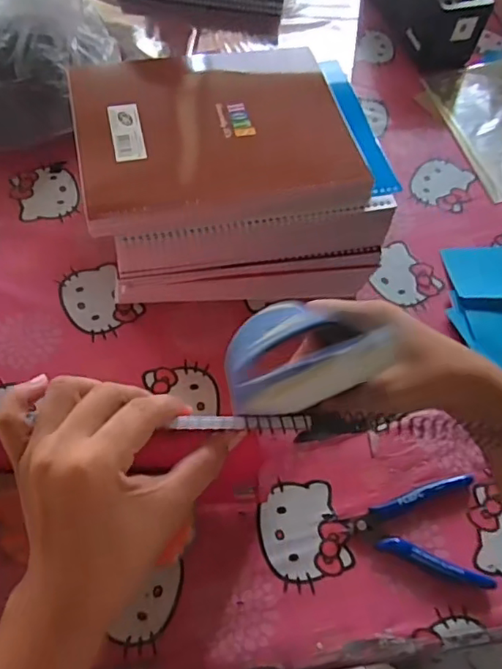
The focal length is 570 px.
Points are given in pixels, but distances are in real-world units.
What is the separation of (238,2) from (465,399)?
2.420 ft

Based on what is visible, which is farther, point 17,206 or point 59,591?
point 17,206

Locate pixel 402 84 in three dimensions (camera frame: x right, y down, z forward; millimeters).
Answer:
(206, -342, 780)

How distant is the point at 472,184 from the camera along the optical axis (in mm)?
706

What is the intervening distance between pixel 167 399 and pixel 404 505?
28.4 centimetres

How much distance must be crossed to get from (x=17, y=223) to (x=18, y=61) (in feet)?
0.587

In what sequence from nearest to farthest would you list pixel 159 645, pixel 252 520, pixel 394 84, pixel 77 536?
pixel 77 536
pixel 159 645
pixel 252 520
pixel 394 84

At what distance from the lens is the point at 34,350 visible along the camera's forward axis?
21.29 inches

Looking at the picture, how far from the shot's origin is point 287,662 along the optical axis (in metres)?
0.439

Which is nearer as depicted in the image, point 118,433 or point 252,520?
point 118,433

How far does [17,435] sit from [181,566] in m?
0.232

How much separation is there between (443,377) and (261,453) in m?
0.208

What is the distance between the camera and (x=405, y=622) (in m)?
0.462

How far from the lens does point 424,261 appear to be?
0.638 m

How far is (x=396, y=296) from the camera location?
0.617 m

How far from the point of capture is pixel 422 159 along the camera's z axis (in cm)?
72.0

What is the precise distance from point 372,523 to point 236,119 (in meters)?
0.381

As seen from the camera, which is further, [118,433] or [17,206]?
[17,206]

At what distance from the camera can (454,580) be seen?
48.0cm

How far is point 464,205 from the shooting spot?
691mm

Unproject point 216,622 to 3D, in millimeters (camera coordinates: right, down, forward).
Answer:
(-27, 220, 448)

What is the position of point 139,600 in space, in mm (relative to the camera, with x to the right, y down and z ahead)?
(-87, 206, 451)

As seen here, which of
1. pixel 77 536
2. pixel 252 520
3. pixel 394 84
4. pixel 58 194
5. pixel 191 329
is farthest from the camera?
pixel 394 84
